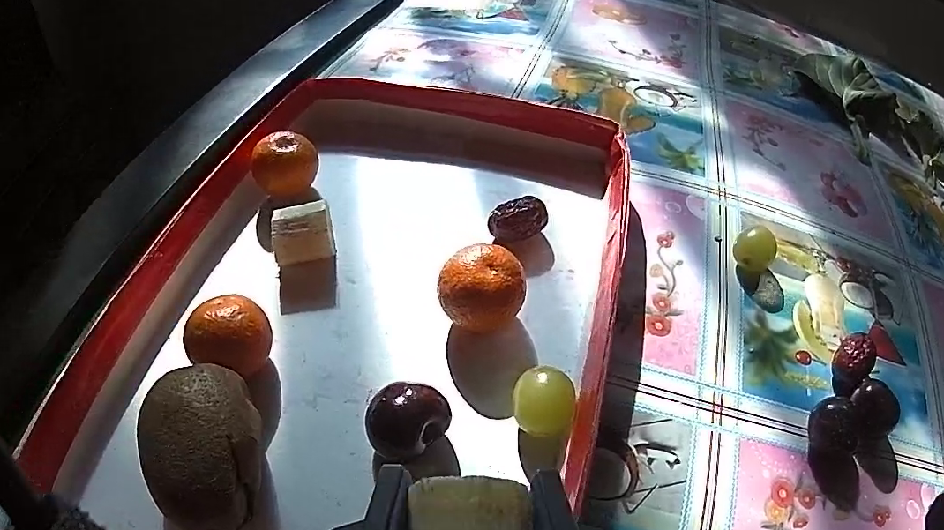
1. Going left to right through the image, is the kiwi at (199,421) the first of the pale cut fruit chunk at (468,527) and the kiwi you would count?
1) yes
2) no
1
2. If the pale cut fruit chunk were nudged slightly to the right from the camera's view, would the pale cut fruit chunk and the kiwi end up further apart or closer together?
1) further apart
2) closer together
1
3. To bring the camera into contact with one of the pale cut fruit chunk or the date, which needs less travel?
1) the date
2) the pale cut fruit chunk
2
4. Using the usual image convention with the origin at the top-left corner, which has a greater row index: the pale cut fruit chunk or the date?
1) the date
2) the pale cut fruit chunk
2
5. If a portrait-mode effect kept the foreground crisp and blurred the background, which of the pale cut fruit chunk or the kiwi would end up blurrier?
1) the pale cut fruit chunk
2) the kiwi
2
